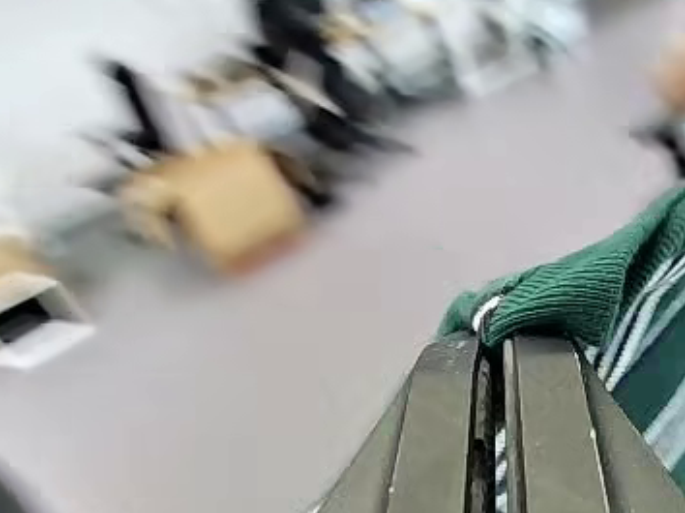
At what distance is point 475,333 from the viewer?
0.088 meters

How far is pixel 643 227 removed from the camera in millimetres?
90

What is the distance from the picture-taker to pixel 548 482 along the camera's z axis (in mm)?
59

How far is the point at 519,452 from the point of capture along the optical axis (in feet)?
0.207

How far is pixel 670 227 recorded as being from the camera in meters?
0.091

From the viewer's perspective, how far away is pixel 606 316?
0.275 feet

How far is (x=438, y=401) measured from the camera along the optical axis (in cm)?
7.3
